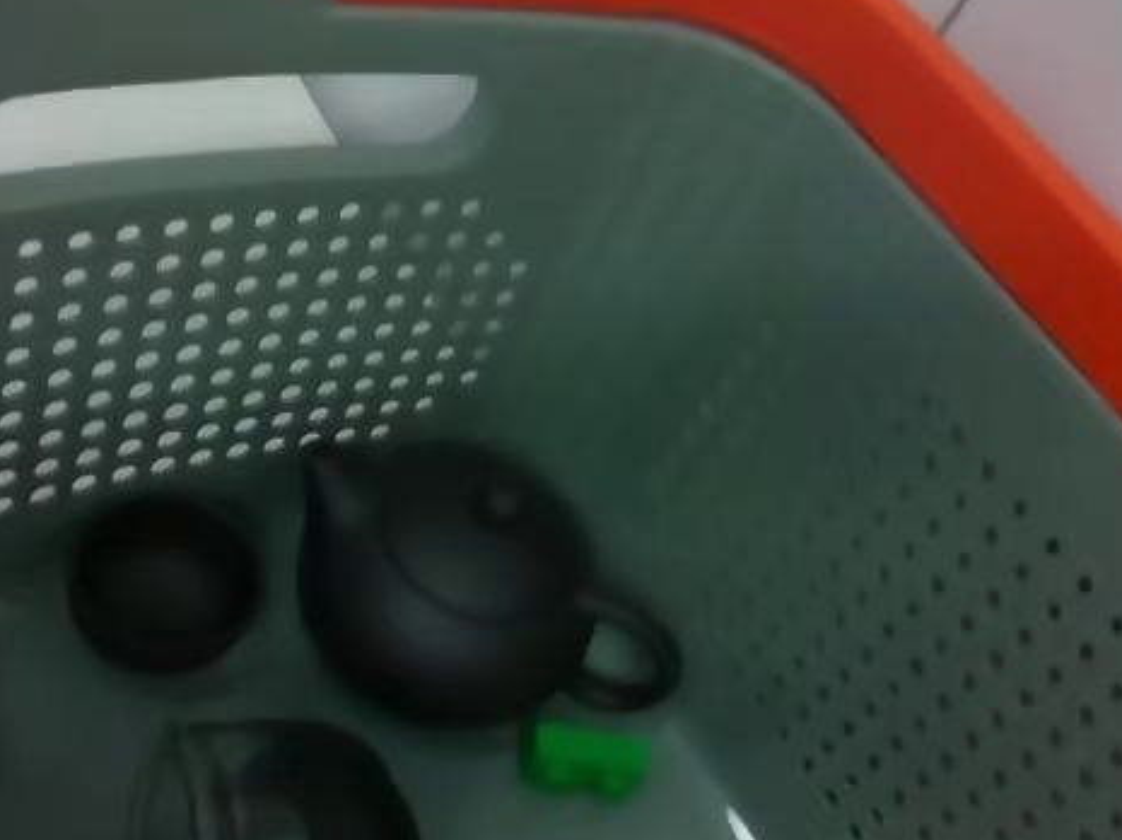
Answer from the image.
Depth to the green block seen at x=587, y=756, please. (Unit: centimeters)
38.8 centimeters.

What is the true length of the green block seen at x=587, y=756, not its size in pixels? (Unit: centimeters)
3.5 centimeters.

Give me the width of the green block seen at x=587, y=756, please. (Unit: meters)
0.017 meters.

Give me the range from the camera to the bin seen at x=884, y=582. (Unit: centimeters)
34.4 centimeters.

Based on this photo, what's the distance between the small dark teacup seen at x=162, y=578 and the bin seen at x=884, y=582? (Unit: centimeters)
17.5 centimeters.

